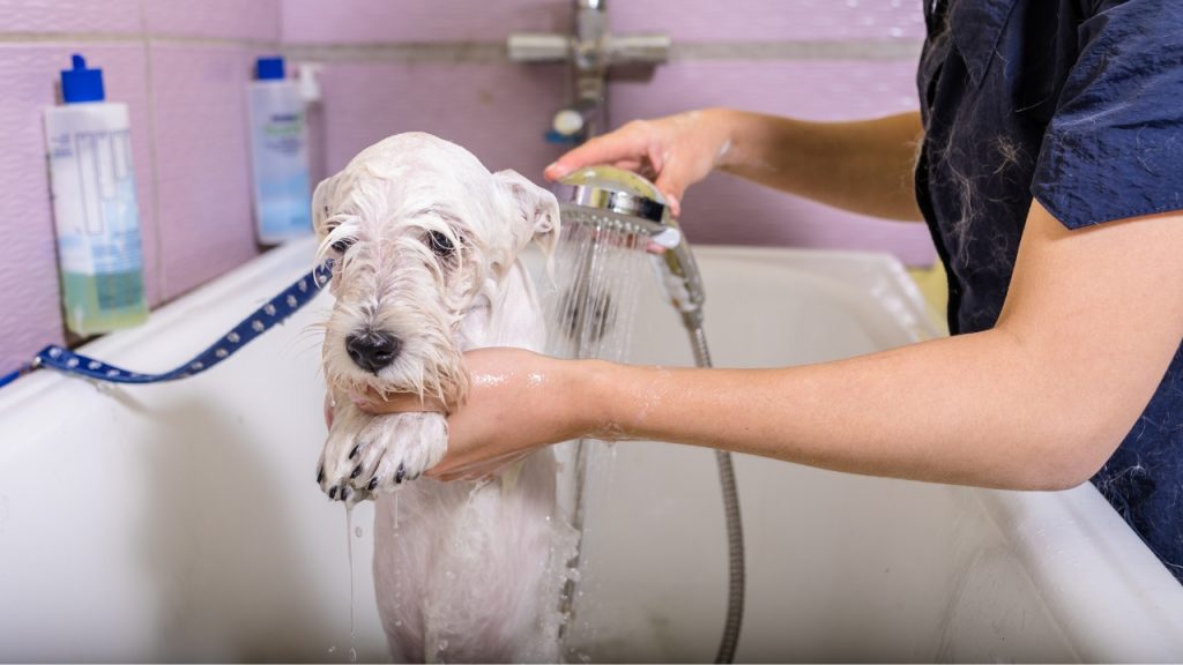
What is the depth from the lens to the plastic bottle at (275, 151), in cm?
140.5
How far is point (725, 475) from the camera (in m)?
1.088
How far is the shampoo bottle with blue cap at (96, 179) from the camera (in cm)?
100.3
